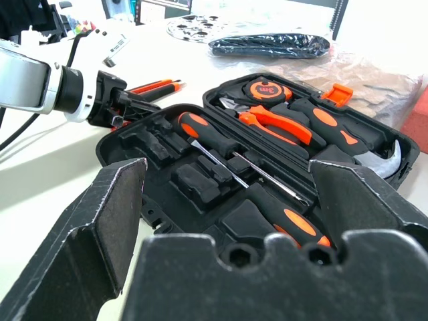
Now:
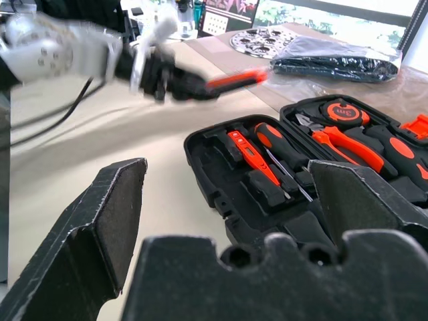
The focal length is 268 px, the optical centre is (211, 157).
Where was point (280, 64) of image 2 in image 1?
[219, 45]
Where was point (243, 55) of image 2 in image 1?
[181, 41]
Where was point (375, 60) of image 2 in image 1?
[309, 36]
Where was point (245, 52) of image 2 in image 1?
[183, 38]
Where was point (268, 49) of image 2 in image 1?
[206, 34]
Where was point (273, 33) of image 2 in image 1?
[211, 18]
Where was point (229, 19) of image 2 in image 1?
[166, 7]
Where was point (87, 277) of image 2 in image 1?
on the gripper
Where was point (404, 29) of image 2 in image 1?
[333, 9]
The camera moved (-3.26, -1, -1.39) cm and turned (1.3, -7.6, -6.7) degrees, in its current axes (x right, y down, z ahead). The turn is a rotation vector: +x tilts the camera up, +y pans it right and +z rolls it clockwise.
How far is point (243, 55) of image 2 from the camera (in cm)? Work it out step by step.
Match in image 1: (181, 41)
Lens distortion: small
With the camera's turn undone = (181, 41) rotated by (-1.3, 7.6, 6.7) degrees = (230, 48)
Disparity in x = 230 - 243 = -13 px
Pixels from centre = 230 - 211 = 19 px
Depth = (focal length * move right - pixels from centre * move ahead) / disparity = (268 * (-3.26) - 19 * (-1.39)) / (-13) = (-873.68 - (-26.41)) / (-13) = -847.27 / (-13) = 65.2 cm
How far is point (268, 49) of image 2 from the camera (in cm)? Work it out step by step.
Match in image 1: (206, 34)
Lens distortion: small
With the camera's turn undone = (206, 34) rotated by (-1.3, 7.6, 6.7) degrees = (256, 42)
Disparity in x = 256 - 268 = -12 px
Pixels from centre = 256 - 211 = 45 px
Depth = (focal length * move right - pixels from centre * move ahead) / disparity = (268 * (-3.26) - 45 * (-1.39)) / (-12) = (-873.68 - (-62.55)) / (-12) = -811.13 / (-12) = 67.6 cm
